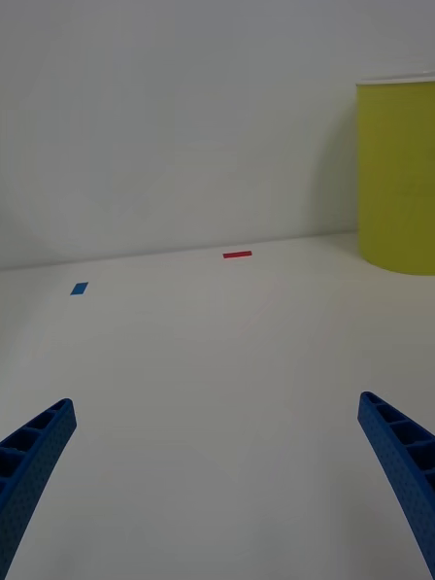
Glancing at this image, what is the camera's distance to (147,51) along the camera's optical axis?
1.674 feet

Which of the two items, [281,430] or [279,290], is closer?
[281,430]

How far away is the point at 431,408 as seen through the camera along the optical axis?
0.303 meters

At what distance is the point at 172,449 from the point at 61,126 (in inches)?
19.04

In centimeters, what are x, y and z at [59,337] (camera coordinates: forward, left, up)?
(46.1, 19.1, -5.8)

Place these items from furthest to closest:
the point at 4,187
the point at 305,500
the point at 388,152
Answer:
the point at 4,187
the point at 388,152
the point at 305,500

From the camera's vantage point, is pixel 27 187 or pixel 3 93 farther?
pixel 27 187

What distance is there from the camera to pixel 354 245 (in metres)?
0.608

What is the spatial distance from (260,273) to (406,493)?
1.494 ft

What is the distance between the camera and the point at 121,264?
0.637m

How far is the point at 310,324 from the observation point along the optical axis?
16.90 inches

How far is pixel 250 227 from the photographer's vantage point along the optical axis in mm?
646

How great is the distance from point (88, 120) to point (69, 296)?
0.836 ft

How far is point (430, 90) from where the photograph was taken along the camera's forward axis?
1.271ft

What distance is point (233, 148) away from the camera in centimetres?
57.8

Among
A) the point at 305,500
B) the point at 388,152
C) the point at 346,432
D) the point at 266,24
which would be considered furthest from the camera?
the point at 266,24

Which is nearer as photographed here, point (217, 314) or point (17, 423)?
point (17, 423)

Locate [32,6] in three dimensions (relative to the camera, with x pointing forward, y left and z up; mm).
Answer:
(482, 231, 354)

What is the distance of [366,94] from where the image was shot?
0.452 m

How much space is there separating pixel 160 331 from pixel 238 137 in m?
0.317

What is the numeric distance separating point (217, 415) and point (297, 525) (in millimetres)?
112

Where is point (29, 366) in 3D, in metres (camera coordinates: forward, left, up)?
(0.414, 0.205, -0.084)

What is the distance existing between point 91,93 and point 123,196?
0.487 feet
